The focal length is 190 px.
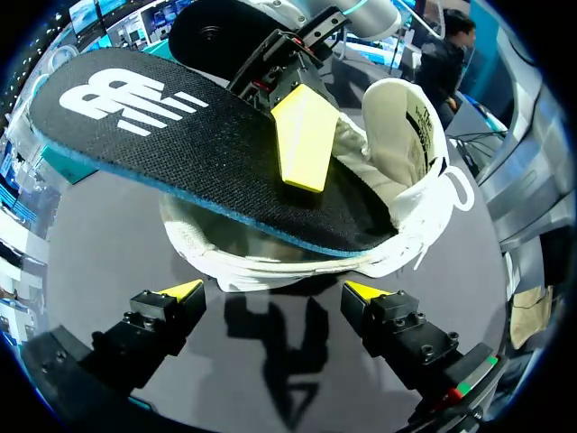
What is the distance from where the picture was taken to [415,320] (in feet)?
0.197

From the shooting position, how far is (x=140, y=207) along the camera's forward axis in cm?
21.5

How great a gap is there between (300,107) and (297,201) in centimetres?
3.7

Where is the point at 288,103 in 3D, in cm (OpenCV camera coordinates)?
(0.3, -4.5, 6.7)

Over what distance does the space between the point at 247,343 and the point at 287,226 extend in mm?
149

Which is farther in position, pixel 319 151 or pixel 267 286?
pixel 267 286

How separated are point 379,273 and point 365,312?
4.14 inches

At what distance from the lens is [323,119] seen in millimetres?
68

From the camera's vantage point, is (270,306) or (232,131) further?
(270,306)

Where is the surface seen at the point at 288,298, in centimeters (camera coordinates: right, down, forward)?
(0.5, 7.9, 17.2)

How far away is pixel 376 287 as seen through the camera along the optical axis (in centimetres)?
17.3

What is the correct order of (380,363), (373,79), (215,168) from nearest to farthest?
(215,168) → (380,363) → (373,79)

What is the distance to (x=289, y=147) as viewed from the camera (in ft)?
0.216

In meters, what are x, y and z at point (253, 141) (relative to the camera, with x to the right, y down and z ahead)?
(-0.011, -0.029, 0.069)

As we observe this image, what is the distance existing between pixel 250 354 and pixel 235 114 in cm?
19.2

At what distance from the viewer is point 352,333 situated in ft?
0.507

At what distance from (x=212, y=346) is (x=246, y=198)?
17.2cm

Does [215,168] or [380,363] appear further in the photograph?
[380,363]

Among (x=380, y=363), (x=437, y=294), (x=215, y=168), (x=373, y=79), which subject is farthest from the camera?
(x=373, y=79)

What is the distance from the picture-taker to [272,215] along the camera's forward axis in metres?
0.066

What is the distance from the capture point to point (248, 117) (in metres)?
0.070

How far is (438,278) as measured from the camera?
16.9 centimetres

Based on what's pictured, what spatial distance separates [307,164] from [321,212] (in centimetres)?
2.5
